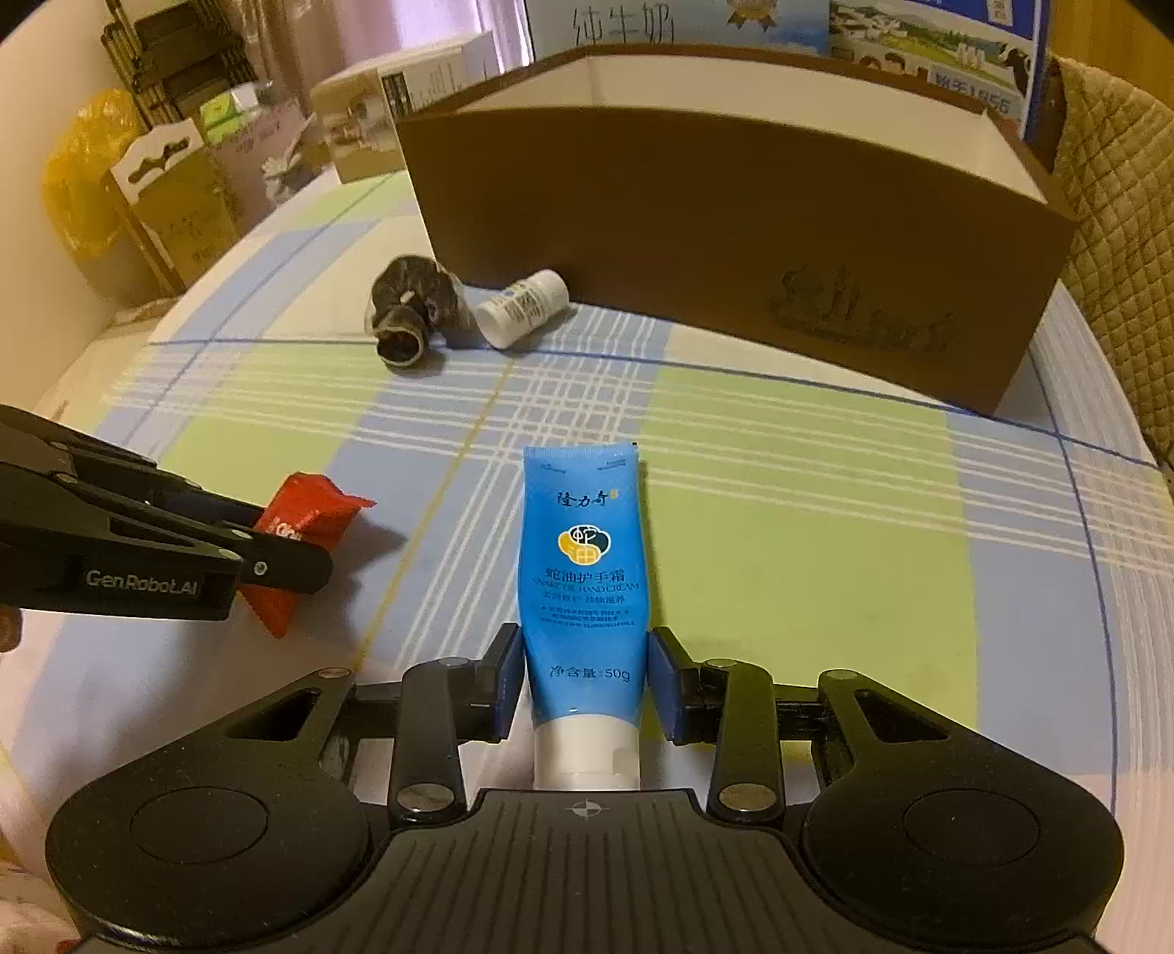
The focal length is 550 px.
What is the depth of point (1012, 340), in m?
0.20
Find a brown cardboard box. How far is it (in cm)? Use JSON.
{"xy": [829, 210], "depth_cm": 20.0}
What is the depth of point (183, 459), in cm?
29.7
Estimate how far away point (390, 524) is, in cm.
24.6
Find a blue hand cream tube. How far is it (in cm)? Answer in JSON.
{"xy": [580, 564], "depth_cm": 14.8}
